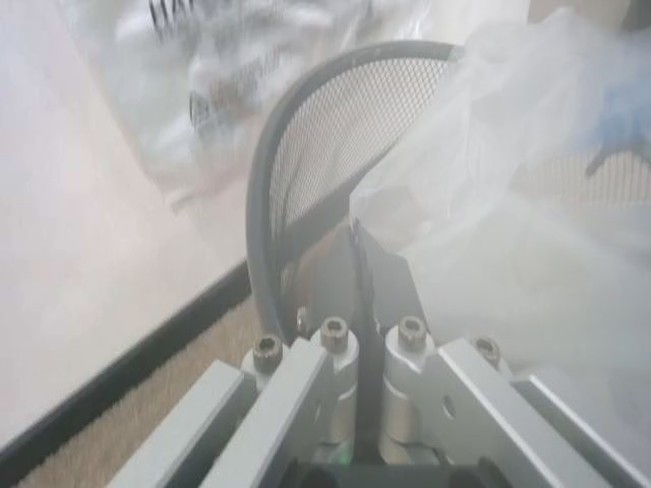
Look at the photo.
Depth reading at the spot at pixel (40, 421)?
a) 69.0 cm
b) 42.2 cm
b
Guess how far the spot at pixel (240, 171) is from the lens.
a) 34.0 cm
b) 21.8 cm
a
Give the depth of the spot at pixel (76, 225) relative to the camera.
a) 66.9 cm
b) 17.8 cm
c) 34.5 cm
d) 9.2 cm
c
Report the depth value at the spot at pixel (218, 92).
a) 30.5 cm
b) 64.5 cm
a
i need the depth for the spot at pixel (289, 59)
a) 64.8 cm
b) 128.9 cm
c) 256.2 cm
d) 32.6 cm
d
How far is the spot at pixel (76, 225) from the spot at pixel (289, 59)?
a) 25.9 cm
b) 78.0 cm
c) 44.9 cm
a
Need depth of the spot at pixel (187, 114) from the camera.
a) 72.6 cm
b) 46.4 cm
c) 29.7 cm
c
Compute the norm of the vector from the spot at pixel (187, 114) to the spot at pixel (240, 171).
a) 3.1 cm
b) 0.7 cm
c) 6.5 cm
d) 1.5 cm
c
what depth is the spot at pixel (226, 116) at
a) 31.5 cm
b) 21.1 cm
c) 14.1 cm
a
